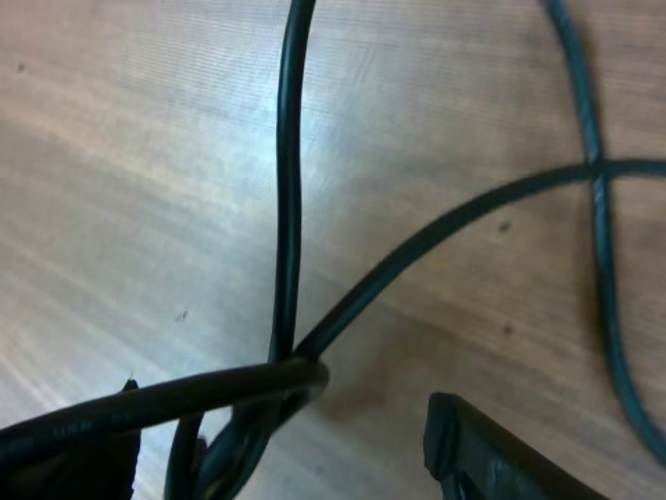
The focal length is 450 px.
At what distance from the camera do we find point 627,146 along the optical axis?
161 millimetres

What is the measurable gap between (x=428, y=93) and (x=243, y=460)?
0.153m

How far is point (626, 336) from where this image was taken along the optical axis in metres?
0.154

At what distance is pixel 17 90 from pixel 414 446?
0.347m

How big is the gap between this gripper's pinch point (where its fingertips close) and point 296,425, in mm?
107

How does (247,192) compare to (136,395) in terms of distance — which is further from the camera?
(247,192)

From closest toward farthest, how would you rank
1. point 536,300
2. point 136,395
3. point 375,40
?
1. point 136,395
2. point 536,300
3. point 375,40

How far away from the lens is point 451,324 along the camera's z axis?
0.574 ft

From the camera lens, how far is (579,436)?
15.6 cm

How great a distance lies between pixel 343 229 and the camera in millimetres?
196

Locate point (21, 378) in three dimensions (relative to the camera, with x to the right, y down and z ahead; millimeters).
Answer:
(-197, 82, 266)

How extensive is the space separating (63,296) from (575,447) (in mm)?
268

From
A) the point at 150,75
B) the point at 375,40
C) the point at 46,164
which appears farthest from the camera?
the point at 46,164

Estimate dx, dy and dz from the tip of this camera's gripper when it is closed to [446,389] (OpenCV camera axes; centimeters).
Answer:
(5.1, 1.8, 7.8)

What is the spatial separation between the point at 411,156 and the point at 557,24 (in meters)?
0.069

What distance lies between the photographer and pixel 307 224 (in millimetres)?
203

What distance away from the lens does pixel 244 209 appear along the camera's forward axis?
216 mm

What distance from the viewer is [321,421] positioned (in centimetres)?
18.9

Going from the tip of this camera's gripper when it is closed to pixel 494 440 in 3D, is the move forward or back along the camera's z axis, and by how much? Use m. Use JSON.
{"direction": "back", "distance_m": 0.020}

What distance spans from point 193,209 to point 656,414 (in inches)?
8.01

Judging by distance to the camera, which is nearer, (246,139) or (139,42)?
(246,139)

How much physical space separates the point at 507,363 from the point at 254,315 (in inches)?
4.21

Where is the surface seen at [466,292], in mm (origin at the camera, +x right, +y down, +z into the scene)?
(50, 16, 174)

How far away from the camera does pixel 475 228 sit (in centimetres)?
17.6

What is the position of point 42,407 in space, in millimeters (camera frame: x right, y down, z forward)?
(-176, 96, 255)

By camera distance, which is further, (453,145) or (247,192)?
(247,192)

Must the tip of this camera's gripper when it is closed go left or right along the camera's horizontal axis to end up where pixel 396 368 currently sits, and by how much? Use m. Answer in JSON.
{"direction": "right", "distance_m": 0.034}
